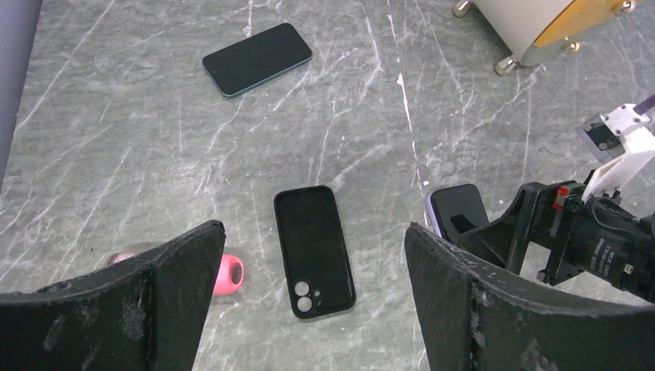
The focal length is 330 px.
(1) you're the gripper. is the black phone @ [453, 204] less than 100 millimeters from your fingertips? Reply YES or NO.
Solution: NO.
